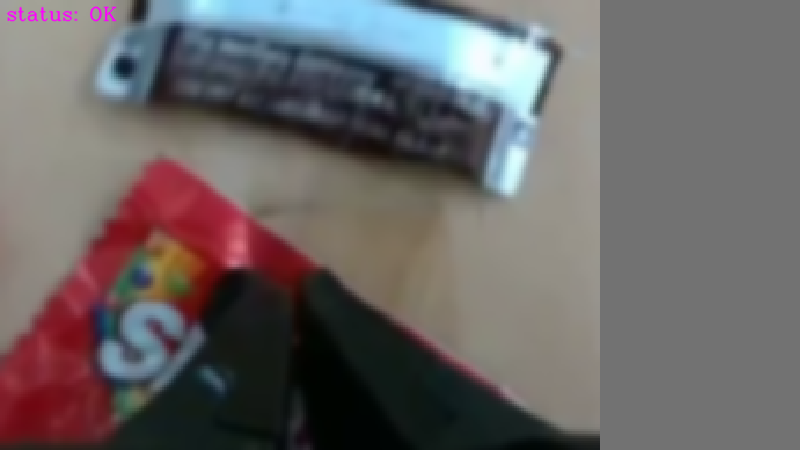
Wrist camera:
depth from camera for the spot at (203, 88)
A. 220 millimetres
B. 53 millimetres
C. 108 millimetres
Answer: C
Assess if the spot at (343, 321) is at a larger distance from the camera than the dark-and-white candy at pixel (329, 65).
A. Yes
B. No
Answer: B
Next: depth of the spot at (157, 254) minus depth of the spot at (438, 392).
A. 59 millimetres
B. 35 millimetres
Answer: B
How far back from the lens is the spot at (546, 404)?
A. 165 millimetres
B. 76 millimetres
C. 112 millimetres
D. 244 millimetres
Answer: C
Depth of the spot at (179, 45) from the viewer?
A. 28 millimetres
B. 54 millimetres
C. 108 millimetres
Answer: C
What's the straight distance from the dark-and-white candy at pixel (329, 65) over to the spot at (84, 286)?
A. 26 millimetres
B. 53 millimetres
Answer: B
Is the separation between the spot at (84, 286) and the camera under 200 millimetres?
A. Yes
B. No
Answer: A
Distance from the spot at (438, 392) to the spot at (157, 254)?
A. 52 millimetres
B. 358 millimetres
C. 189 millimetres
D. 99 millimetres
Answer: A
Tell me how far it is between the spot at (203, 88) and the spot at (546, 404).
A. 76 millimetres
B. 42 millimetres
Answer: A
